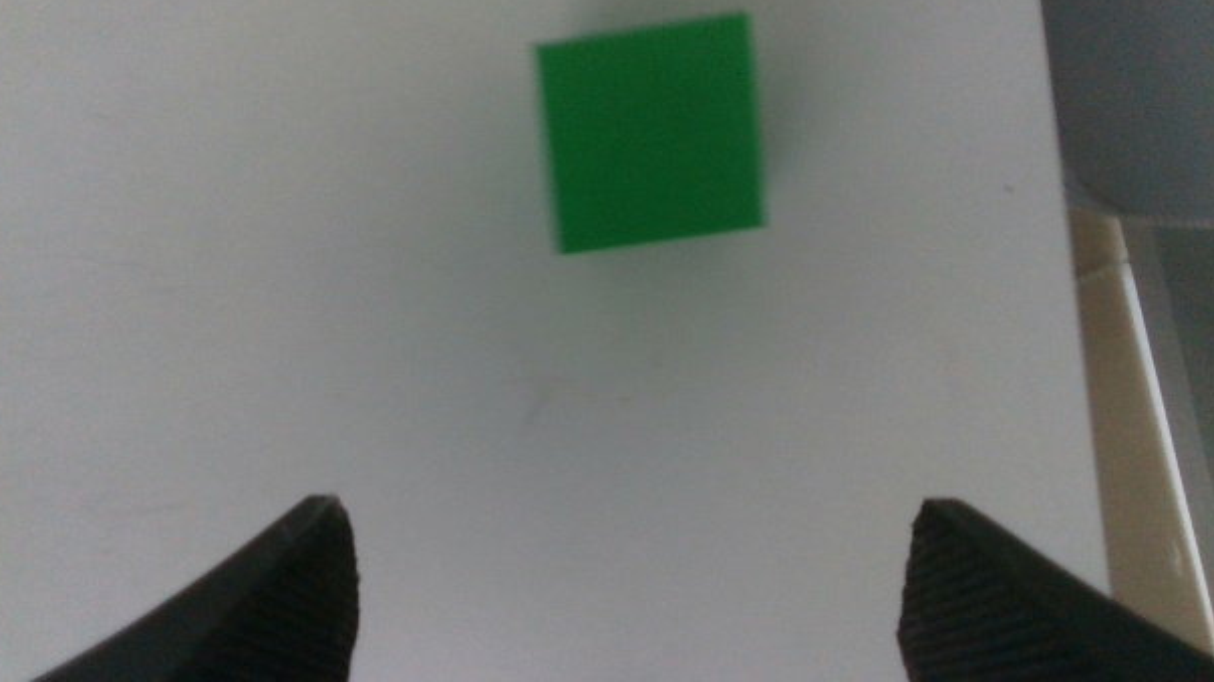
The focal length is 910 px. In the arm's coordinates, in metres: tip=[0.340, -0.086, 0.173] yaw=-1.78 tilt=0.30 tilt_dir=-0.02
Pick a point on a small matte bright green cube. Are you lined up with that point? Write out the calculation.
Small matte bright green cube: pixel (647, 89)
Where the gripper would land: (631, 404)
Gap right in the image ≈ 0.003 m
Gap up in the image ≈ 0.079 m
Image right, in the arm's axes = (cos(yaw), sin(yaw)) = (cos(-1.78), sin(-1.78)) = (-0.208, -0.978)
Image up, in the arm's axes = (-sin(yaw), cos(yaw)) = (0.978, -0.208)
Move = gap right × image right + gap up × image up = 0.003 × (-0.208, -0.978) + 0.079 × (0.978, -0.208) = (0.077, -0.019) m
Target = tip + move = (0.340, -0.086) + (0.077, -0.019) = (0.417, -0.105) m
Length of the move = √(0.077² + (-0.019)²) = 0.079 m
Lined up (within 0.02 m)? 0.079 ≥ 0.02, so no
